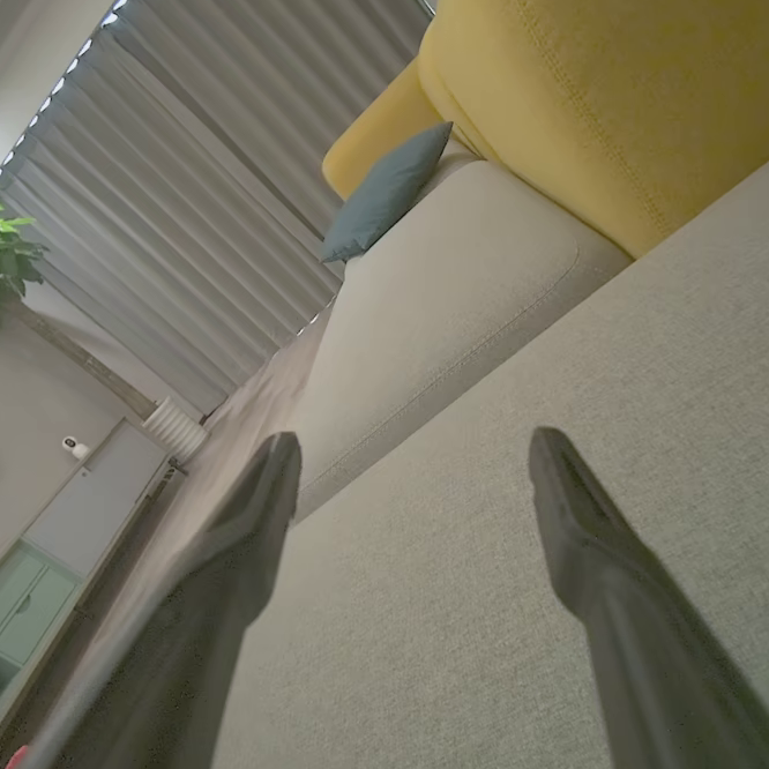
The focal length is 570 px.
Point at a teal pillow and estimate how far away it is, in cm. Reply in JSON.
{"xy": [378, 202], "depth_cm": 170.7}
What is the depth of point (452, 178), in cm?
155.3
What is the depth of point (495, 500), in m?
0.330
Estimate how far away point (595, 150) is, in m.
0.530
